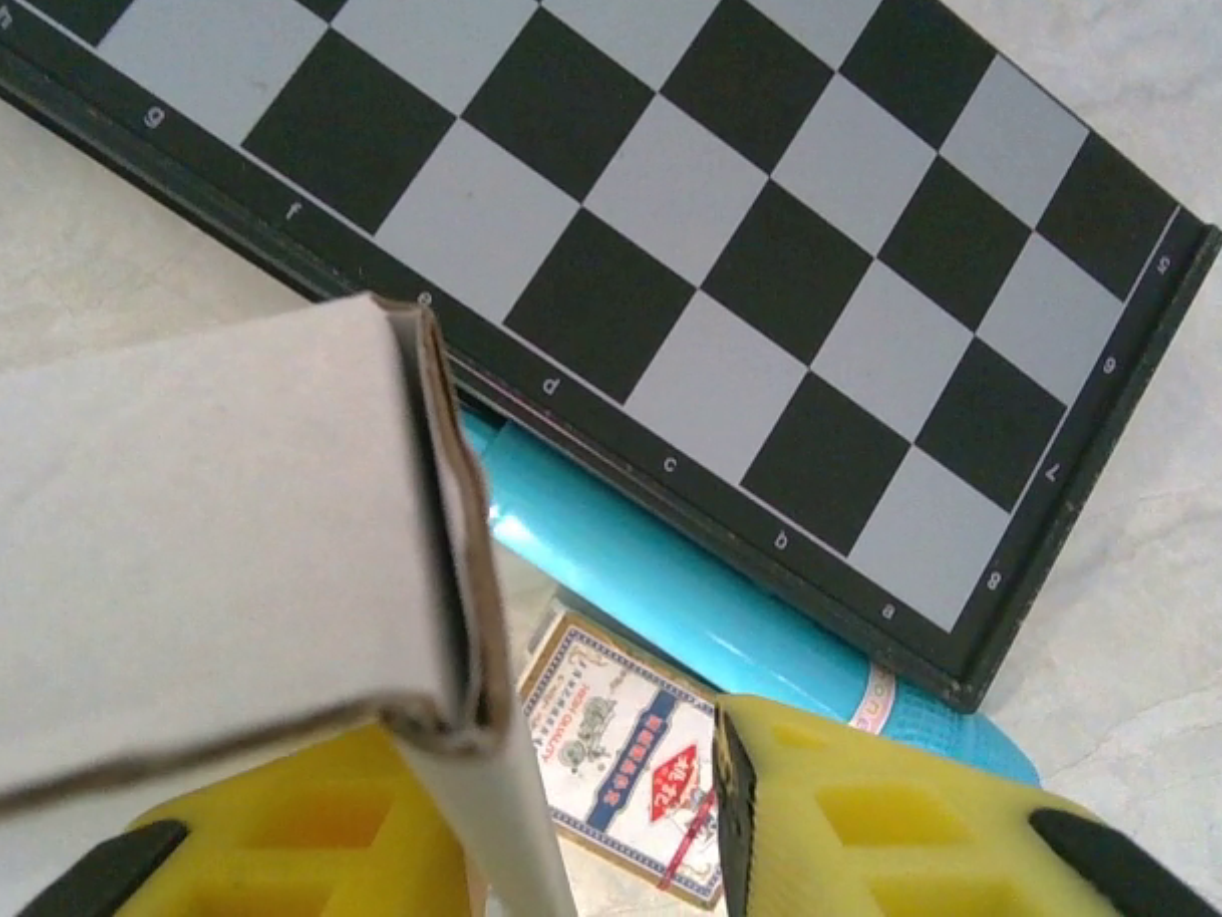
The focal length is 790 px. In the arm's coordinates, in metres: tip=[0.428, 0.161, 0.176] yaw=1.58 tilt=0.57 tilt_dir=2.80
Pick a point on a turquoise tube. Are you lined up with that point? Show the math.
Turquoise tube: at (558, 516)
Where the gripper would land: (493, 589)
Gap right in the picture ~ 0.016 m
Gap up in the picture ~ 0.024 m
Picture right, in the arm's axes = (cos(yaw), sin(yaw)) = (cos(1.58), sin(1.58)) = (-0.009, 1.000)
Picture up, in the arm's axes = (-sin(yaw), cos(yaw)) = (-1.000, -0.009)
Move = gap right * picture right + gap up * picture up = 0.016 * (-0.009, 1.000) + 0.024 * (-1.000, -0.009) = (-0.024, 0.016) m
New position = tip + move = (0.428, 0.161) + (-0.024, 0.016) = (0.404, 0.177) m
Length of the move = sqrt((-0.024)**2 + 0.016**2) = 0.029 m
Lined up (within 0.02 m)? 0.029 >= 0.02, so no
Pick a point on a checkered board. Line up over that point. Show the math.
Checkered board: at (747, 225)
Where the gripper would land: (493, 589)
Gap right in the picture ~ 0.068 m
Gap up in the picture ~ 0.105 m
Picture right, in the arm's axes = (cos(yaw), sin(yaw)) = (cos(1.58), sin(1.58)) = (-0.009, 1.000)
Picture up, in the arm's axes = (-sin(yaw), cos(yaw)) = (-1.000, -0.009)
Move = gap right * picture right + gap up * picture up = 0.068 * (-0.009, 1.000) + 0.105 * (-1.000, -0.009) = (-0.106, 0.067) m
New position = tip + move = (0.428, 0.161) + (-0.106, 0.067) = (0.322, 0.228) m
Length of the move = sqrt((-0.106)**2 + 0.067**2) = 0.125 m
Lined up already (within 0.02 m)? 0.125 >= 0.02, so no
